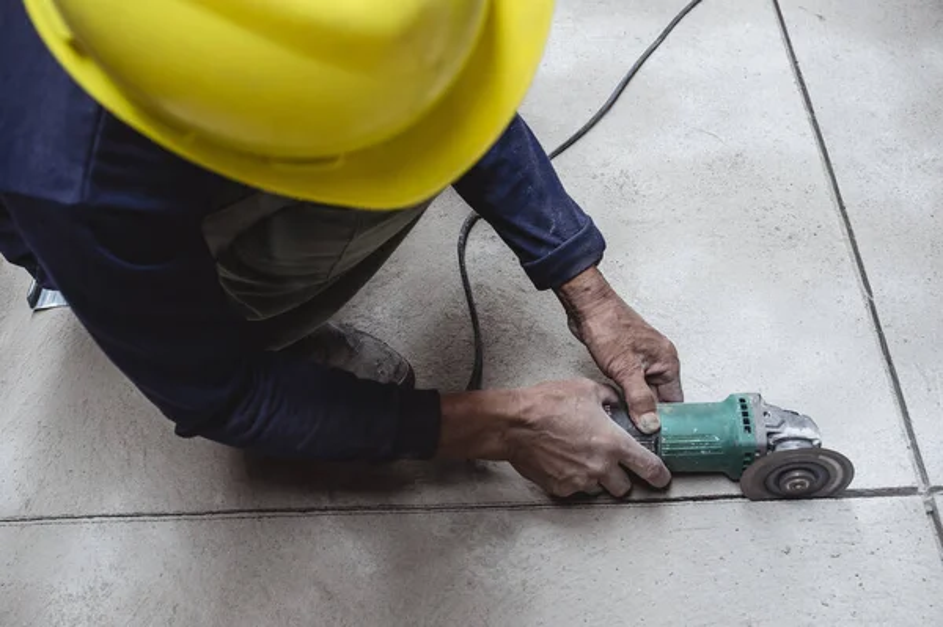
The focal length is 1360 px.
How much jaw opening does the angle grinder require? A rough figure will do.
roughly 0.1 meters

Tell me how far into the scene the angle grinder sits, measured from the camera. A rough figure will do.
roughly 1.2 meters

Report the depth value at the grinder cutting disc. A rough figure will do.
roughly 1.2 meters

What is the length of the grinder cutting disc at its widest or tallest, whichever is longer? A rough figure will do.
roughly 0.1 meters

